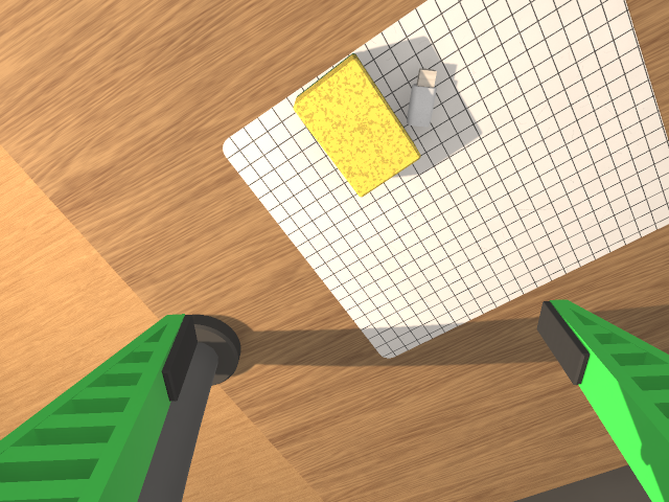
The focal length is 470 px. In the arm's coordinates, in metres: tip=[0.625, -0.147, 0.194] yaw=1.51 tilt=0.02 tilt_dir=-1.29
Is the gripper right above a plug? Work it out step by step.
Plug: pixel (422, 98)
Where the gripper would land: (342, 100)
Gap right in the picture ~ 0.067 m
Gap up in the picture ~ -0.005 m
Picture right, in the arm's axes = (cos(yaw), sin(yaw)) = (cos(1.51), sin(1.51)) = (0.061, 0.998)
Picture up, in the arm's axes = (-sin(yaw), cos(yaw)) = (-0.998, 0.061)
Move = gap right * picture right + gap up * picture up = 0.067 * (0.061, 0.998) + (-0.005) * (-0.998, 0.061) = (0.009, 0.067) m
New position = tip + move = (0.625, -0.147) + (0.009, 0.067) = (0.634, -0.080) m
Distance to move = sqrt(0.009**2 + 0.067**2) = 0.068 m
Lined up (within 0.02 m)? 0.068 >= 0.02, so no
